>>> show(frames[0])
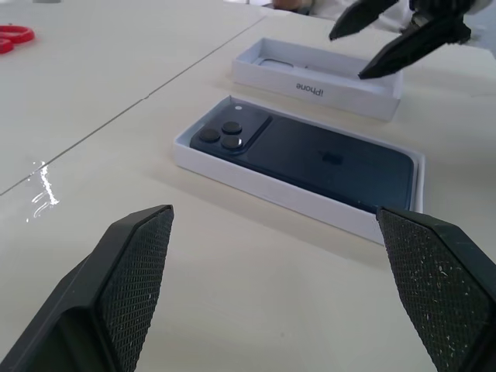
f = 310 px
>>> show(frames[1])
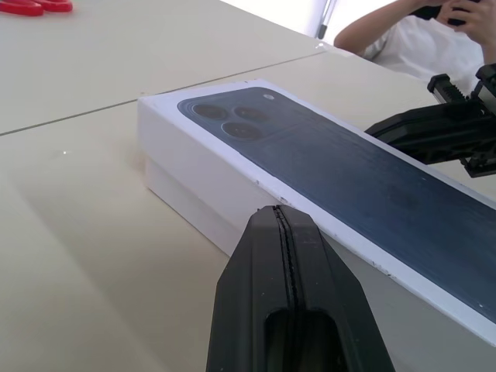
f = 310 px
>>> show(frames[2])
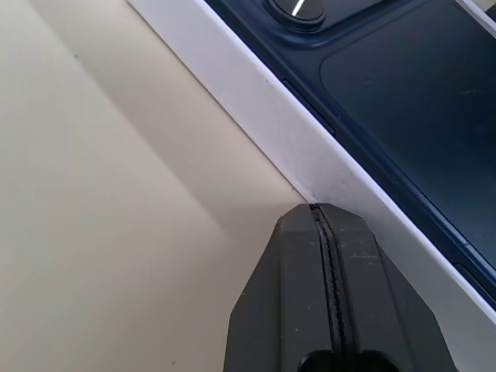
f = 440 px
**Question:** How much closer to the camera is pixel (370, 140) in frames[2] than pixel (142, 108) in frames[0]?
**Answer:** 201 millimetres

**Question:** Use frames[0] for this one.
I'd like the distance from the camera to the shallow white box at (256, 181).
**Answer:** 204 millimetres

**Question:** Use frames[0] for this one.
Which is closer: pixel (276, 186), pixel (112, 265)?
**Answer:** pixel (112, 265)

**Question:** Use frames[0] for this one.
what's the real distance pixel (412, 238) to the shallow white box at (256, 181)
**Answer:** 129 millimetres

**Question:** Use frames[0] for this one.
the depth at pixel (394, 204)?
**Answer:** 188 millimetres

